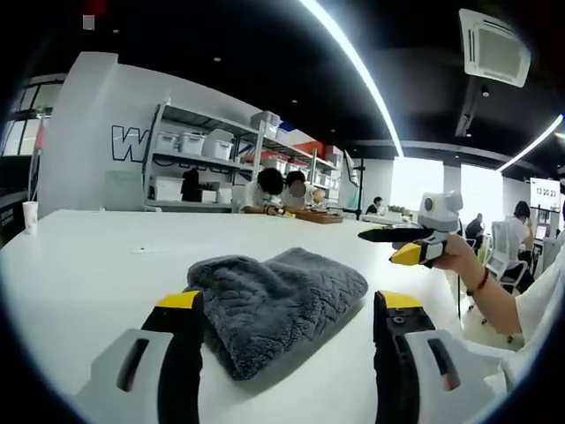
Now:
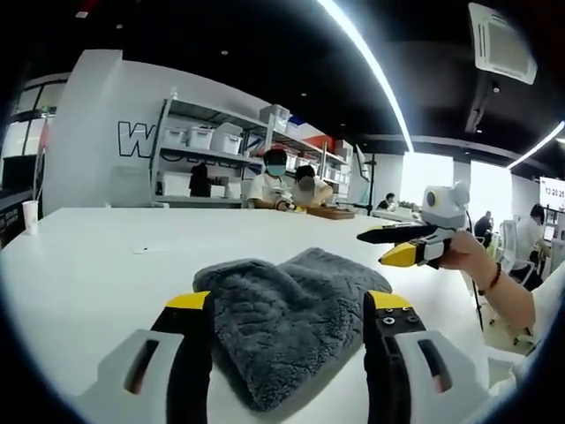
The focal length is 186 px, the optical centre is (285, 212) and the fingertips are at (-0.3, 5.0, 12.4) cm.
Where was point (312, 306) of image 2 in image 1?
[289, 294]
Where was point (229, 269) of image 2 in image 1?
[218, 263]
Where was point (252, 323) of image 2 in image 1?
[237, 307]
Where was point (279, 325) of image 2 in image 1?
[259, 309]
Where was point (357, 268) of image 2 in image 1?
[334, 264]
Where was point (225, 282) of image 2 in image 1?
[214, 274]
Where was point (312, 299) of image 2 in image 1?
[290, 289]
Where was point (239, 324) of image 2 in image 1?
[226, 308]
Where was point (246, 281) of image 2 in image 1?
[233, 273]
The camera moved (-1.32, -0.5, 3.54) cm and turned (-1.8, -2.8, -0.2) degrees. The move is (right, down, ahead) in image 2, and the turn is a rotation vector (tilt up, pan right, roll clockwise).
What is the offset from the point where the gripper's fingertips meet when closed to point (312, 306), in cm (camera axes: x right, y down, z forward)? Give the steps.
Match in image 1: (289, 294)
Lens distortion: too large to triangulate
Depth by eye ≈ 17.3 cm
Right of the camera ≈ 2.8 cm
Down from the camera ≈ 9.7 cm
From the fingertips = (right, down, depth) − fingertips = (2.8, 9.7, 17.3) − (-0.3, 5.0, 12.4) = (3.1, 4.7, 4.9) cm
Would the fingertips close on that exact spot? no
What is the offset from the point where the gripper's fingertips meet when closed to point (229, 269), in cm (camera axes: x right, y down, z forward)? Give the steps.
Match in image 1: (218, 263)
Lens distortion: small
Without the rotation = (218, 263) rotated by (1.8, 2.8, 0.2) degrees = (228, 256)
Disparity in y = 256 − 269 = -13 px
Pixels from centre = 256 − 212 = 44 px
Depth = (focal length × move down − pixels from centre × move ahead) / disparity = (186 × (-0.5) − 44 × 3.54) / (-13) = (-93 − 155.76) / (-13) = -248.76 / (-13) = 19.1 cm
Right of the camera ≈ -6.2 cm
Down from the camera ≈ 6.4 cm
From the fingertips = (right, down, depth) − fingertips = (-6.2, 6.4, 19.1) − (-0.3, 5.0, 12.4) = (-5.9, 1.4, 6.7) cm
Would the fingertips close on that exact spot? no
